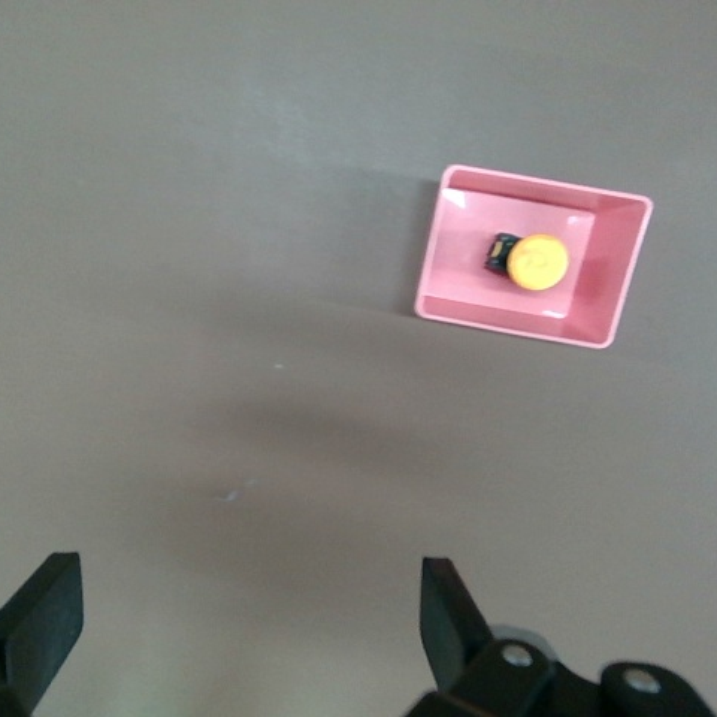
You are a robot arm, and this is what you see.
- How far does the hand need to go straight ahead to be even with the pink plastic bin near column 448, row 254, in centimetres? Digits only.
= 33.1
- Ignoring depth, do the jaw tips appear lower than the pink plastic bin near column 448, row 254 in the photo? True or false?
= true
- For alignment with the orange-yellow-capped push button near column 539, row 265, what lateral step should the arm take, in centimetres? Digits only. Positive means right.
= +18.3
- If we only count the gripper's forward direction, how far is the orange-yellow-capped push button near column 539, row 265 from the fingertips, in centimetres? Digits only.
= 24.7
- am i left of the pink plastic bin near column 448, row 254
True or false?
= true
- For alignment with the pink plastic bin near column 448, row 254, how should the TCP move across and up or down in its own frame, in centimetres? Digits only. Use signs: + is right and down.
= [+14.2, -11.0]
